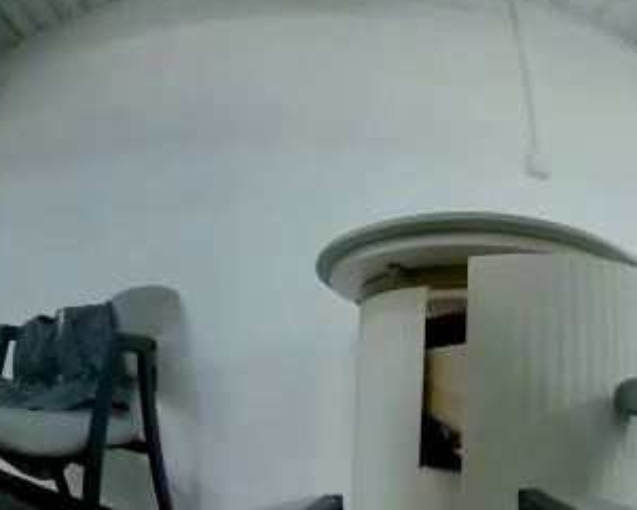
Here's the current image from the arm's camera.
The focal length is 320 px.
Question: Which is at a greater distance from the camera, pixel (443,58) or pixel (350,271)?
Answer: Pixel (443,58)

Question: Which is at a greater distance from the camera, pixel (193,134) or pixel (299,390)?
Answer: Pixel (193,134)

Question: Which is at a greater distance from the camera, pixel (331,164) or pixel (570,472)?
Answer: Pixel (331,164)

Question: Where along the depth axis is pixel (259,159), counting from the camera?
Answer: 107.4 cm

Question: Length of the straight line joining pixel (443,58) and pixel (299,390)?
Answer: 129.8 cm

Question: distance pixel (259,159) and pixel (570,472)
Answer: 109.9 cm

